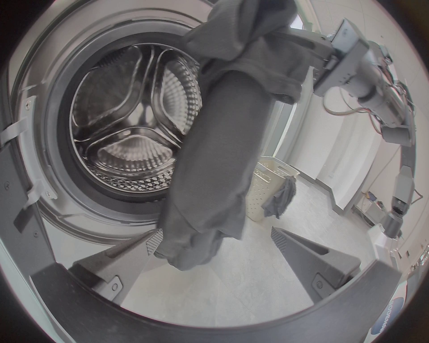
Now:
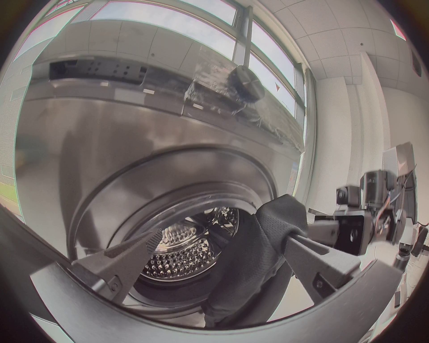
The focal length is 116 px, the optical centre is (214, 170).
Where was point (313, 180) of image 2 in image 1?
[299, 139]
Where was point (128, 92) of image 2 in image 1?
out of view
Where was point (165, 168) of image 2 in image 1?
out of view
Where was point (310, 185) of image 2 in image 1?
[296, 143]
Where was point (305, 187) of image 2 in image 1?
[290, 144]
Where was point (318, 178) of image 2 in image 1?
[305, 137]
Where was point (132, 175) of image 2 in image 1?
out of view
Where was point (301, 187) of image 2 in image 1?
[286, 142]
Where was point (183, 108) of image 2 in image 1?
out of view
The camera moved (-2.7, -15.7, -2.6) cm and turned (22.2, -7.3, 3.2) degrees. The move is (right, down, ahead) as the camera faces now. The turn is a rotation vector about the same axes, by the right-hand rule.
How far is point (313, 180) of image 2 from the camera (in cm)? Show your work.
Match in image 1: (299, 139)
Lens distortion: too large to triangulate
Estimated depth ~ 161.0 cm
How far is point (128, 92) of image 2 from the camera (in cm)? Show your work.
Match in image 1: out of view, so can't triangulate
Estimated depth ~ 8.5 cm
